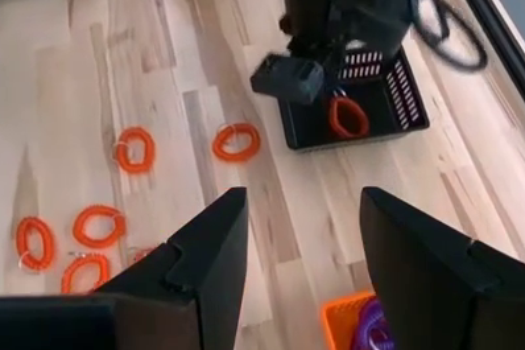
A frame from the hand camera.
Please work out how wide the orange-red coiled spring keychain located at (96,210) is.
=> 57 millimetres.
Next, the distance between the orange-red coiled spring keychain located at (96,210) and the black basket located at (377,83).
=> 366 millimetres.
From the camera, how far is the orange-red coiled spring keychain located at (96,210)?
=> 472 millimetres.
